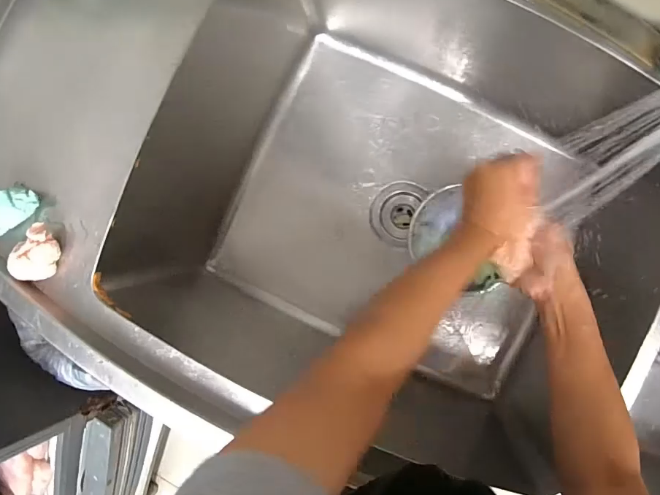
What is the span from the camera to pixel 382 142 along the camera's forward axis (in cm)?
79.7

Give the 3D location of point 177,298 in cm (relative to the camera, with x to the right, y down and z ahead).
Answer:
(-29.7, 9.9, 83.2)

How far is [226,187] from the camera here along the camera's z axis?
80.0 cm

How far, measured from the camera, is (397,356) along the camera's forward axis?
0.336 meters

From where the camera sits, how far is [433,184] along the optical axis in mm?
796

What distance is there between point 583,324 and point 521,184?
6.12 inches

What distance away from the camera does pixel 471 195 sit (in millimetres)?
446

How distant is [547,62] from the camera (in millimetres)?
651

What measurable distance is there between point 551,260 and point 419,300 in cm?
15.5

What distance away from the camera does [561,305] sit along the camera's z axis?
1.309 feet

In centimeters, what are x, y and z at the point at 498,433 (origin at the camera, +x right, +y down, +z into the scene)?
(28.4, 33.2, 69.8)

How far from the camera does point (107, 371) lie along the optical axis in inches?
17.77

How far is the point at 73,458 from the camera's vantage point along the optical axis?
91.0 centimetres

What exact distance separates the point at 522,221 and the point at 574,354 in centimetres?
14.6

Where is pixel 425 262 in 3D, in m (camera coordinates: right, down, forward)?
(0.085, 0.014, 0.396)
